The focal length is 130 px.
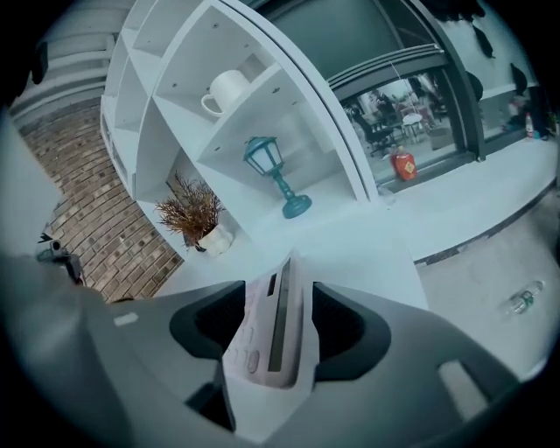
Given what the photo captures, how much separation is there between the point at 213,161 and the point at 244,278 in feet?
0.935

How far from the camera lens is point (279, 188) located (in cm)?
29.1

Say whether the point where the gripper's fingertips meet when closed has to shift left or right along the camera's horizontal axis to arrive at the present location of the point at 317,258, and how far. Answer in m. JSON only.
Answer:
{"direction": "right", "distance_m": 0.054}

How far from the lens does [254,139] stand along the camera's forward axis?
0.235 metres

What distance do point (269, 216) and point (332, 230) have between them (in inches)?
9.42

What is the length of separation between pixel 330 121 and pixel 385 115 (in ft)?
0.339

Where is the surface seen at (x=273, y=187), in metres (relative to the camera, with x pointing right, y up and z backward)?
(-0.027, 0.122, -0.481)

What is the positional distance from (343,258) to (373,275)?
4.0cm

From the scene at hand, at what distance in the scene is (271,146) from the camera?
0.767 ft

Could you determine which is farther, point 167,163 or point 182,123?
point 167,163

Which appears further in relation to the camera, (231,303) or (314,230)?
(314,230)

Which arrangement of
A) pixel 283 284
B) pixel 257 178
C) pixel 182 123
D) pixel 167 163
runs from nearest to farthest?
pixel 283 284, pixel 182 123, pixel 257 178, pixel 167 163

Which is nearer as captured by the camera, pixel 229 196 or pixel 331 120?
pixel 331 120

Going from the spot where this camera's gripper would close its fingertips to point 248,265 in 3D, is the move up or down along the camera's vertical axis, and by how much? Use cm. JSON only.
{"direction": "down", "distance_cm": 3.6}

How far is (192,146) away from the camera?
0.257 m

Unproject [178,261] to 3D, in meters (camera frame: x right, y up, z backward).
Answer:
(-0.733, -0.293, -0.797)

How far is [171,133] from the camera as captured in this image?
15.77 inches

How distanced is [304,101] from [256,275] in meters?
0.445

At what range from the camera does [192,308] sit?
1.84 inches

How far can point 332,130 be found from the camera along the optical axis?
15.2 cm

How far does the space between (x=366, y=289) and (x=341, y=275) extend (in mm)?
30

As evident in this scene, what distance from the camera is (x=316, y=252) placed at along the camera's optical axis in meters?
0.173

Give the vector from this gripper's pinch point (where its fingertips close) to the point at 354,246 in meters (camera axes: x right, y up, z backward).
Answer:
(0.094, 0.023, -0.036)

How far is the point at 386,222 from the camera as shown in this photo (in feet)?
0.451

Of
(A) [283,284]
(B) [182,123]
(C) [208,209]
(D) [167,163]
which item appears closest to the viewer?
(A) [283,284]

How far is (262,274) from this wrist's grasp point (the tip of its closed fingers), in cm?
10.5

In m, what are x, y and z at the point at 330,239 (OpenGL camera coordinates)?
(0.069, -0.026, -0.177)
